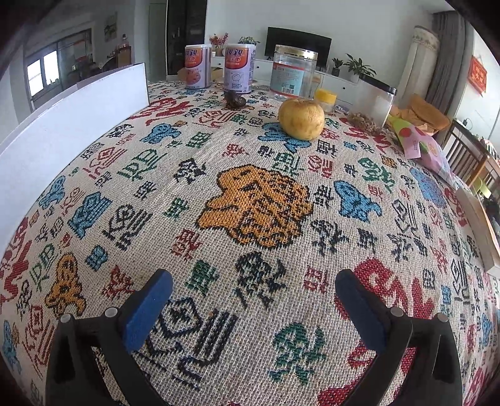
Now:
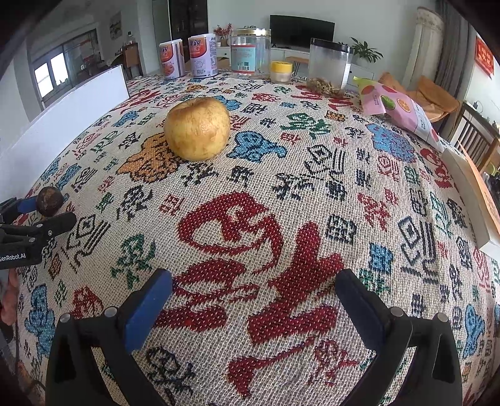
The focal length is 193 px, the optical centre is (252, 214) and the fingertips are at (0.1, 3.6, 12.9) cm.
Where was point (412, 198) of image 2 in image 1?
[451, 242]
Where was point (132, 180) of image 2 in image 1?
[235, 242]
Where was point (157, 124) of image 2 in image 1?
[223, 152]
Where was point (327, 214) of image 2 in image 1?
[422, 269]
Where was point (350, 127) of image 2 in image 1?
[403, 175]
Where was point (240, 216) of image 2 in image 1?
[379, 283]
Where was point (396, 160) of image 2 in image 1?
[437, 208]
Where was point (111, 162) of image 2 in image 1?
[174, 203]
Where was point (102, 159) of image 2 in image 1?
[152, 195]
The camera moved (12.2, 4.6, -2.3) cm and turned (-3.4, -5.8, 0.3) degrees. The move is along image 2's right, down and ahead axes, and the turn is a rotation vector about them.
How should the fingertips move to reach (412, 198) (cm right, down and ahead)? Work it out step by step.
Match in image 1: (451, 242)
Lens distortion: too large to triangulate
Depth ~ 15.1 cm
Right of the camera ~ 16.8 cm
Down from the camera ~ -1.7 cm
Offset = (right, down, depth) - fingertips = (16.8, -1.7, 15.1) - (0.1, 3.6, 12.9) = (16.7, -5.3, 2.2) cm
Would the fingertips close on that exact spot? no
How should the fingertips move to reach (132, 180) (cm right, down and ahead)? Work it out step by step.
Match in image 1: (235, 242)
Lens distortion: too large to triangulate
Depth ~ 16.2 cm
Right of the camera ~ -12.0 cm
Down from the camera ~ -3.4 cm
Offset = (right, down, depth) - fingertips = (-12.0, -3.4, 16.2) - (0.1, 3.6, 12.9) = (-12.1, -7.0, 3.3) cm
Would the fingertips close on that exact spot? no
